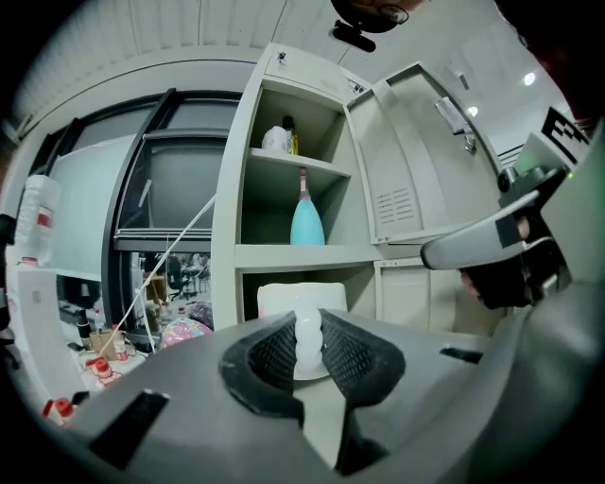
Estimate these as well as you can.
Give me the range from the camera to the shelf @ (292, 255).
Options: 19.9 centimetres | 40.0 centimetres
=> 19.9 centimetres
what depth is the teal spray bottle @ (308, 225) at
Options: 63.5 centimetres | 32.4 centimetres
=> 32.4 centimetres
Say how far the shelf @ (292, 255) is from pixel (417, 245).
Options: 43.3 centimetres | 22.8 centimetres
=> 22.8 centimetres
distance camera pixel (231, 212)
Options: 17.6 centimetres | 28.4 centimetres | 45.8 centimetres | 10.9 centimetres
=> 17.6 centimetres
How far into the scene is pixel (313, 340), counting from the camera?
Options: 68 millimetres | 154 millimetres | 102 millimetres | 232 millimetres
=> 102 millimetres
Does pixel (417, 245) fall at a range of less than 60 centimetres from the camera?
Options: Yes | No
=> Yes
